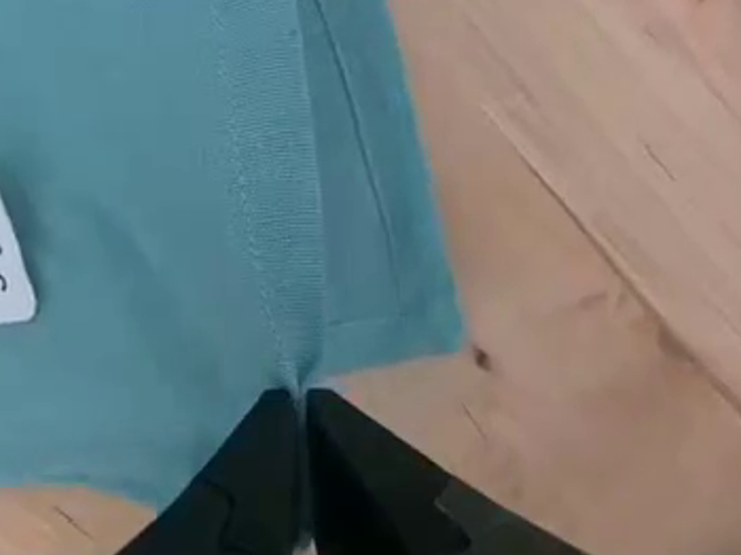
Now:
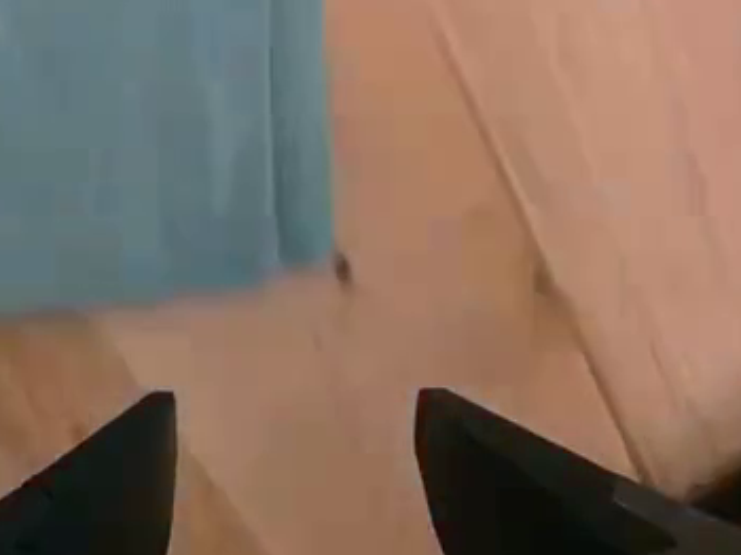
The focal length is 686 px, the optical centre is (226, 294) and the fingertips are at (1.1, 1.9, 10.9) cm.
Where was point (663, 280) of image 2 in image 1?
out of view
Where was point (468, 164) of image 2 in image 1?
[576, 260]
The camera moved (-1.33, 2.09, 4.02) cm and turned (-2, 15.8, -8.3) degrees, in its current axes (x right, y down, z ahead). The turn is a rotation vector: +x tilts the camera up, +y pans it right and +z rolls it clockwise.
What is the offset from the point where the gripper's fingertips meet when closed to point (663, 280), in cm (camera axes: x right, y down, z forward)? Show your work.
In image 1: out of view, so can't triangulate
Depth ≈ 16.0 cm
Right of the camera = (x - centre x) · depth / focal length = (663 - 226) · 16.0 / 686 = 10.2 cm
Down from the camera = (y - centre y) · depth / focal length = (280 - 294) · 16.0 / 686 = -0.3 cm
From the fingertips = (right, down, depth) - fingertips = (10.2, -0.3, 16.0) - (1.1, 1.9, 10.9) = (9.1, -2.2, 5.1) cm
Would the fingertips close on that exact spot? no
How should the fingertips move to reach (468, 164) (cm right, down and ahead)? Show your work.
In image 1: (576, 260)
Lens distortion: small
With the camera's turn undone = (576, 260) rotated by (2, -15.8, 8.3) degrees = (366, 273)
Parallax in y = 273 - 164 = 109 px
Pixels from centre = 273 - 294 = -21 px
Depth = (focal length · move down - pixels from centre · move ahead) / parallax = (686 · 2.09 - (-21) · 4.02) / 109 = (1433.74 - (-84.42)) / 109 = 1518.16 / 109 = 13.9 cm
Right of the camera = (x - centre x) · depth / focal length = (468 - 226) · 13.9 / 686 = 4.9 cm
Down from the camera = (y - centre y) · depth / focal length = (164 - 294) · 13.9 / 686 = -2.6 cm
From the fingertips = (right, down, depth) - fingertips = (4.9, -2.6, 13.9) - (1.1, 1.9, 10.9) = (3.8, -4.5, 3.0) cm
Would the fingertips close on that exact spot? no
